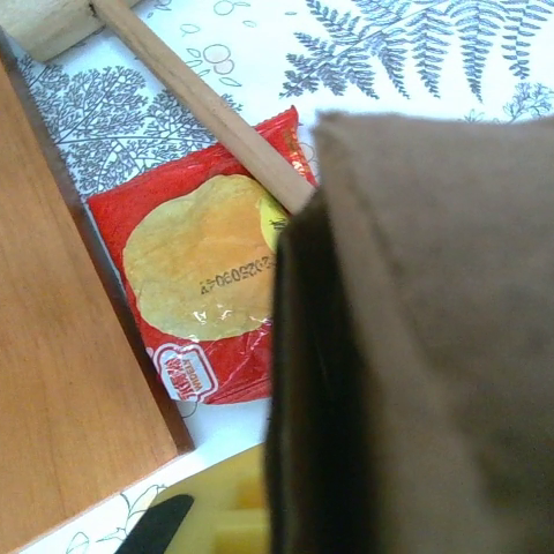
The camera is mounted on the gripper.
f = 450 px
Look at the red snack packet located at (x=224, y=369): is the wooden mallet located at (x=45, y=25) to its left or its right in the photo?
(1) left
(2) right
1
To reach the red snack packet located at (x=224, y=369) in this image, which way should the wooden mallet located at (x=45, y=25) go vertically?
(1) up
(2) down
2
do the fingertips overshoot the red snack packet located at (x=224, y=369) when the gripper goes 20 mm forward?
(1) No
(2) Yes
1
